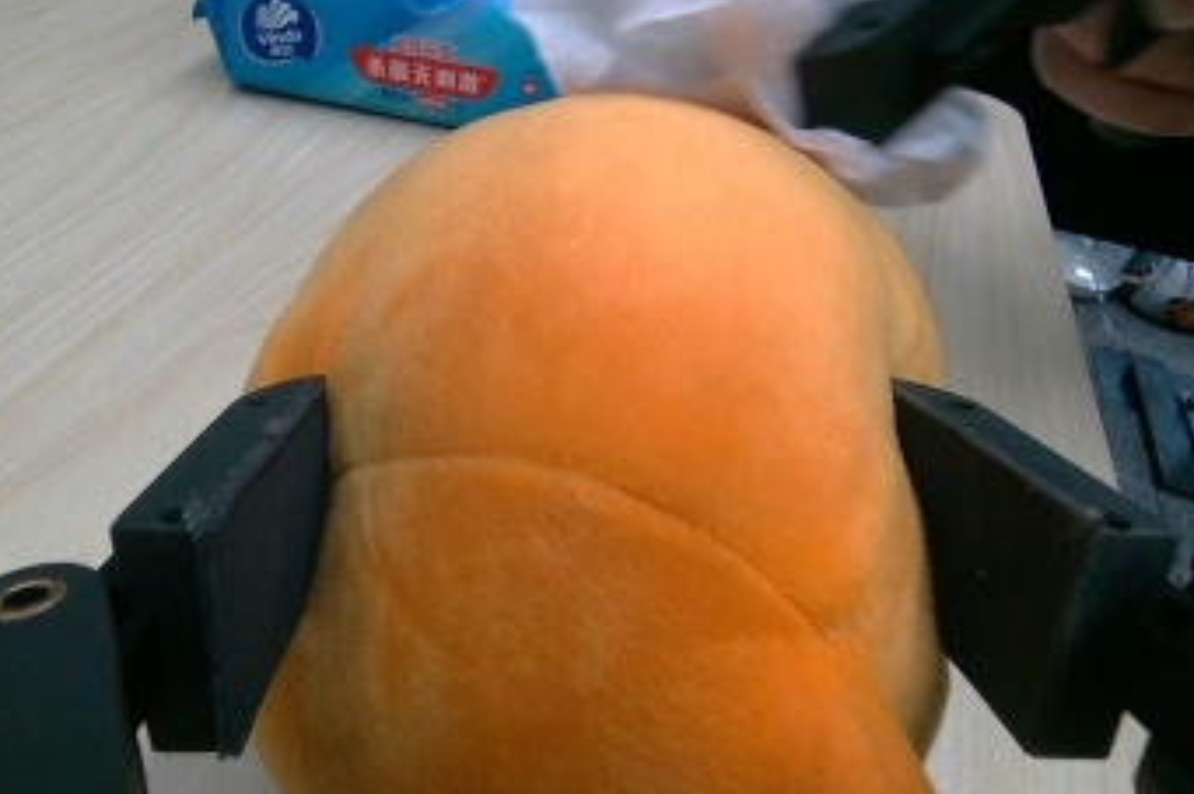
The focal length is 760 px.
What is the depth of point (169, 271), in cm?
24.2
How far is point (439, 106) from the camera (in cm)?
31.4
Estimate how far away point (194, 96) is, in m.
0.329
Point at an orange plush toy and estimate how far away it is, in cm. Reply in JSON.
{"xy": [607, 316], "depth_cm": 7.4}
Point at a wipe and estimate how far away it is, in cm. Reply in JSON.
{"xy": [674, 26], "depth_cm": 11.7}
